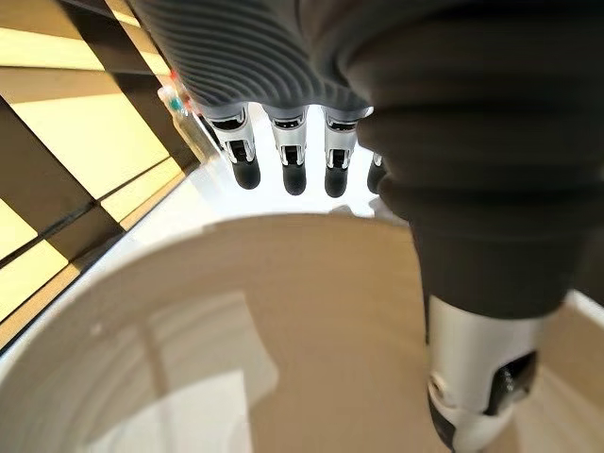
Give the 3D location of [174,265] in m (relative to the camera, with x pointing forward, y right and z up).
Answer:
(0.149, -0.068, -0.011)

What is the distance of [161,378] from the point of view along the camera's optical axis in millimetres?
133

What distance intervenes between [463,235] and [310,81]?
0.187 ft

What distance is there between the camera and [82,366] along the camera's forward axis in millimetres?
121

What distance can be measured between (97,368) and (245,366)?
0.200 feet

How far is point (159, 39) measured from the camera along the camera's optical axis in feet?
0.236

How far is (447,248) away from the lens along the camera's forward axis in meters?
0.062

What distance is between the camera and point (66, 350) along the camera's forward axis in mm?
120

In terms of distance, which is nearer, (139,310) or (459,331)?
(459,331)

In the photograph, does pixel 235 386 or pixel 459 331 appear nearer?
pixel 459 331

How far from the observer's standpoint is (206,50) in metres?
0.070

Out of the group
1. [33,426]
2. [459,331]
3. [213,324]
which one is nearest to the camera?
[459,331]

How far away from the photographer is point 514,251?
56 mm

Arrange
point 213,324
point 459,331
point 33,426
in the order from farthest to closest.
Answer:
1. point 213,324
2. point 33,426
3. point 459,331

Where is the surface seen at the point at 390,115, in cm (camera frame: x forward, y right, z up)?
(5.6, 1.6, 2.4)

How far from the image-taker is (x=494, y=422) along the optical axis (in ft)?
0.264

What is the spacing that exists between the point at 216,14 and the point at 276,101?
0.101ft

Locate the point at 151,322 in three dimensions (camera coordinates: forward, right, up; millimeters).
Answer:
(141, -75, -37)

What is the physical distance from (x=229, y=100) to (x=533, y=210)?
0.085 metres

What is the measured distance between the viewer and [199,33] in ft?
0.214

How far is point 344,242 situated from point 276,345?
60mm

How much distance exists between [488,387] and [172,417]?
0.118 m
